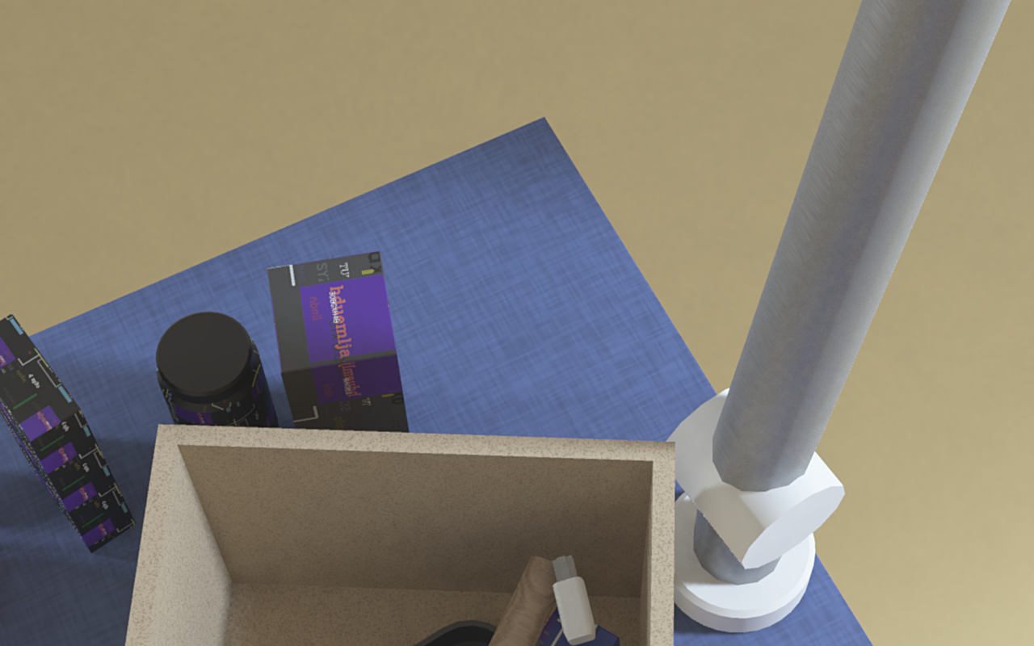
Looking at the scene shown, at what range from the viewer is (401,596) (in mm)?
1321

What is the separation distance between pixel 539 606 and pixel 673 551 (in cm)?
10.1

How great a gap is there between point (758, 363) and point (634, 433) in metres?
0.32

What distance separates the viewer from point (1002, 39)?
2590mm

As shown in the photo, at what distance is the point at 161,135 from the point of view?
2544mm

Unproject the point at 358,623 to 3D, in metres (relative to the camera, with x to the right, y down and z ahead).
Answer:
(-0.106, 0.201, 1.312)

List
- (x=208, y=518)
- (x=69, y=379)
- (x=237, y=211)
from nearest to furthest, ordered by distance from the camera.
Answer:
(x=208, y=518) → (x=69, y=379) → (x=237, y=211)

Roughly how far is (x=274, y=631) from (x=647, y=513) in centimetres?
28.2

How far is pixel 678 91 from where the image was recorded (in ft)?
8.40

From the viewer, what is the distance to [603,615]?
1.31m

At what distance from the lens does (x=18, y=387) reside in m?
1.21

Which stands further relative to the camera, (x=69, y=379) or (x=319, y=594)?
(x=69, y=379)

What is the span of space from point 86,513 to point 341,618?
0.18 meters

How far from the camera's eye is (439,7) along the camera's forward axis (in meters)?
2.63

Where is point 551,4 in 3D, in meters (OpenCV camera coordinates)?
(0.046, -0.427, 2.634)

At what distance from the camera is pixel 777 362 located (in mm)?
1053

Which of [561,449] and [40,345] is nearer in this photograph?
[561,449]
